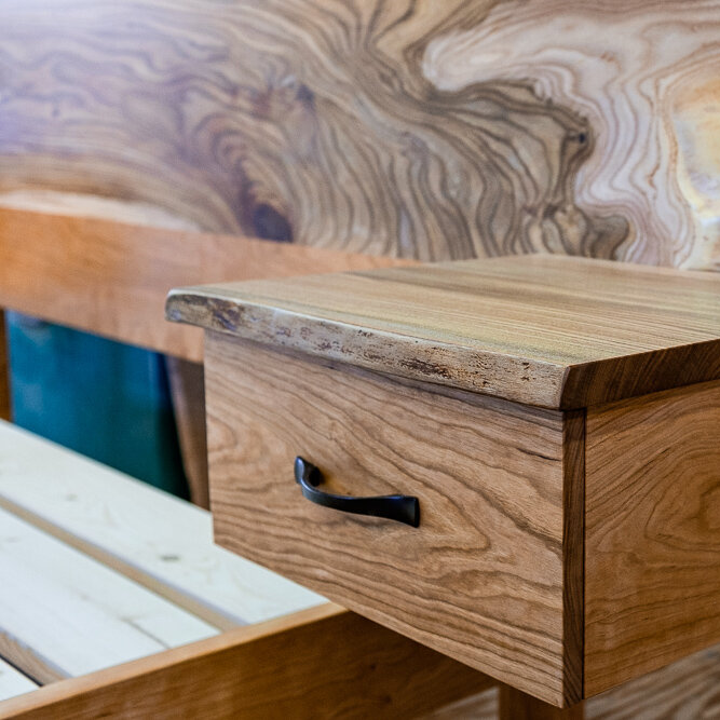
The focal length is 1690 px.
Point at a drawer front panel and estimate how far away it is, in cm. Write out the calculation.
Position in the image: (423, 458)
Edge pixels: (206, 383), (579, 642)
Size in pixels = √((579 - 206)² + (642 - 383)²) = 454 px
Physical size ≈ 34.6 cm
Distance = focal length × physical size / size in pixels = 1690 × 34.6 / 454 = 128.8 cm
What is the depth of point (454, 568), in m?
1.260
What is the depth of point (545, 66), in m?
1.792
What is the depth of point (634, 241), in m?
1.731
